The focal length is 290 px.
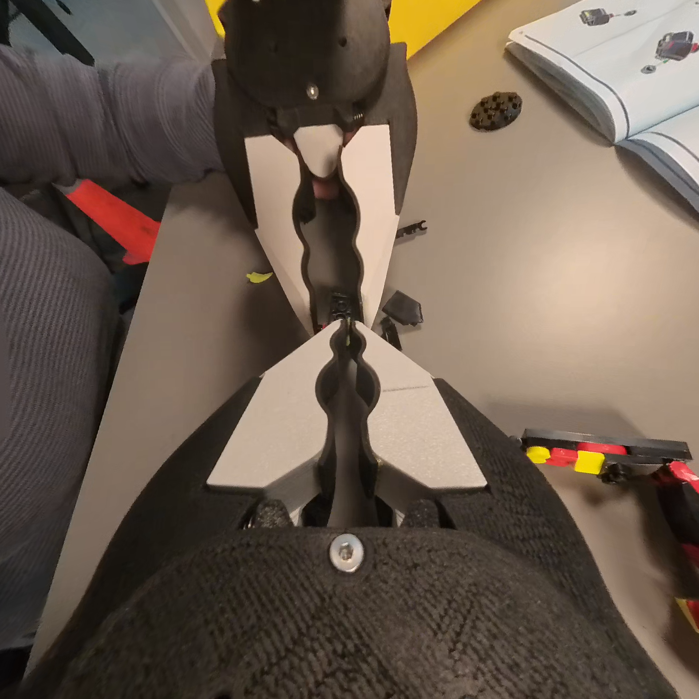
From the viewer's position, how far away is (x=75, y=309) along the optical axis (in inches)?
9.56

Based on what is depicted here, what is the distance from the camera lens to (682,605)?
3.75 inches

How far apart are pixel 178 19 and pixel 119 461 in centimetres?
281.5

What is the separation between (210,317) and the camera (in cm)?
23.5

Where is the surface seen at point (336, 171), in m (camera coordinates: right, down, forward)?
(-0.008, -0.106, 0.175)

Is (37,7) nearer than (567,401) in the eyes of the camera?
No

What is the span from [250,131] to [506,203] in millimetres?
148

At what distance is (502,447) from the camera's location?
73mm

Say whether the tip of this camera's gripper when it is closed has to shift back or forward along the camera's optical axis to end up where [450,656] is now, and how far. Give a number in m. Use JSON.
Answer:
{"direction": "back", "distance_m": 0.114}

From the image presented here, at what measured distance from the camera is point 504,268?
0.16 metres

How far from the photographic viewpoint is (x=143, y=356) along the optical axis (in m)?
0.25

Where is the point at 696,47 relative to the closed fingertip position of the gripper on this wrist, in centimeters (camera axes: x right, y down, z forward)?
(18.4, -14.6, 0.1)

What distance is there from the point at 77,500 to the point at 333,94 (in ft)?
1.07

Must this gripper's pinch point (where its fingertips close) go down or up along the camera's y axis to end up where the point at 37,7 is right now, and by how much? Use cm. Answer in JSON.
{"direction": "up", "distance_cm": 116.6}

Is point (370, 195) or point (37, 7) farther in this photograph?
point (37, 7)

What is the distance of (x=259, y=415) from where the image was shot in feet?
0.27

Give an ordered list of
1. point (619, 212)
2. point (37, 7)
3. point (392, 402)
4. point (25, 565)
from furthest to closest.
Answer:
point (37, 7) > point (25, 565) > point (619, 212) > point (392, 402)

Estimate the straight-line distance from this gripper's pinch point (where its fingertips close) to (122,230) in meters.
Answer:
1.79

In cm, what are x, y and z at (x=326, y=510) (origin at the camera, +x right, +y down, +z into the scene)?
(-1.2, 8.2, 14.9)

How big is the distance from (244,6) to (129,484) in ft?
0.89

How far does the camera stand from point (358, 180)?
14.4cm

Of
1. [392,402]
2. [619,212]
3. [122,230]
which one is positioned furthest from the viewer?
[122,230]

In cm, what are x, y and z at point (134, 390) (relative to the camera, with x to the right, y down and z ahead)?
(-17.3, 3.3, 23.5)

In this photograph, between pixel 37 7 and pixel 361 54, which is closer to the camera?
pixel 361 54

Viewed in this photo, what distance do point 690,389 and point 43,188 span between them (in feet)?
6.83

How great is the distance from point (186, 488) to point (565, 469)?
140 mm

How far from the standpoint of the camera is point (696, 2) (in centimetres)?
16.7
